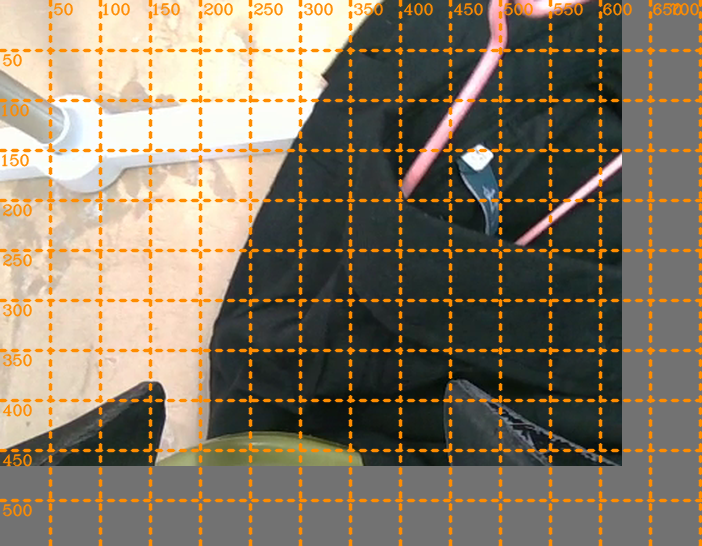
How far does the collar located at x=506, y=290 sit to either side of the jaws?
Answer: 6 cm to the right to line up with the collar located at x=506, y=290.
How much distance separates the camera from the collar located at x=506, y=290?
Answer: It's about 16 cm away.
